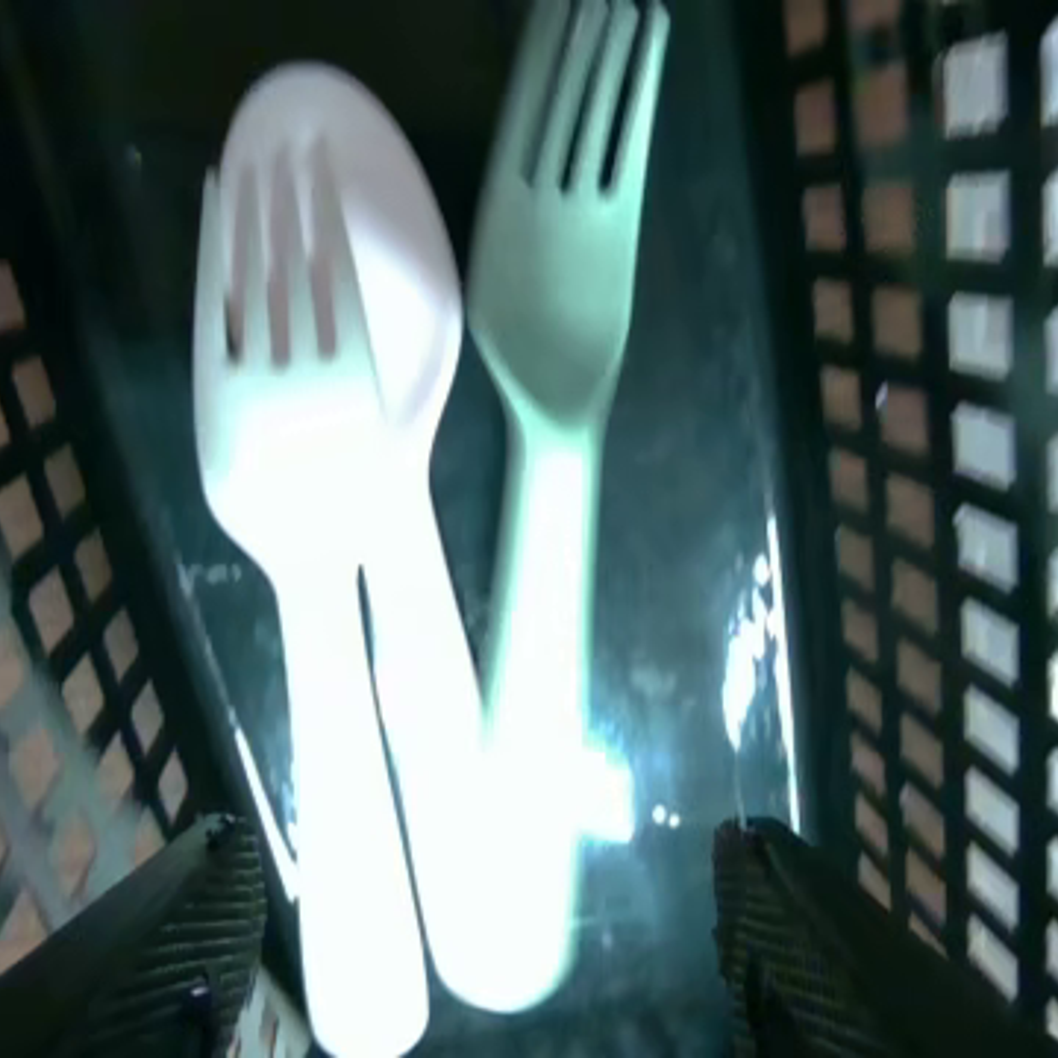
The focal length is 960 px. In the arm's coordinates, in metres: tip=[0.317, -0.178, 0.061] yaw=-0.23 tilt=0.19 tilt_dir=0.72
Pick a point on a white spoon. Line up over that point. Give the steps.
White spoon: at (304, 104)
Spot straight below the gripper: (422, 629)
Error right in the picture ≈ -0.016 m
Error up in the picture ≈ 0.075 m
Picture right, in the arm's axes = (cos(yaw), sin(yaw)) = (cos(-0.23), sin(-0.23)) = (0.974, -0.228)
Picture up, in the arm's axes = (-sin(yaw), cos(yaw)) = (0.228, 0.974)
Move = error right * picture right + error up * picture up = -0.016 * (0.974, -0.228) + 0.075 * (0.228, 0.974) = (0.002, 0.077) m
New position = tip + move = (0.317, -0.178) + (0.002, 0.077) = (0.319, -0.101) m
Length of the move = sqrt(0.002^2 + 0.077^2) = 0.077 m
Lined up to begin with (within 0.02 m)? 0.077 >= 0.02, so no
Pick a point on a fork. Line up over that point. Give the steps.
Fork: at (292, 421)
Spot straight below the gripper: (422, 629)
Error right in the picture ≈ -0.018 m
Error up in the picture ≈ 0.037 m
Picture right, in the arm's axes = (cos(yaw), sin(yaw)) = (cos(-0.23), sin(-0.23)) = (0.974, -0.228)
Picture up, in the arm's axes = (-sin(yaw), cos(yaw)) = (0.228, 0.974)
Move = error right * picture right + error up * picture up = -0.018 * (0.974, -0.228) + 0.037 * (0.228, 0.974) = (-0.009, 0.040) m
New position = tip + move = (0.317, -0.178) + (-0.009, 0.040) = (0.308, -0.138) m
Length of the move = sqrt((-0.009)^2 + 0.040^2) = 0.041 m
Lined up to begin with (within 0.02 m)? 0.041 >= 0.02, so no
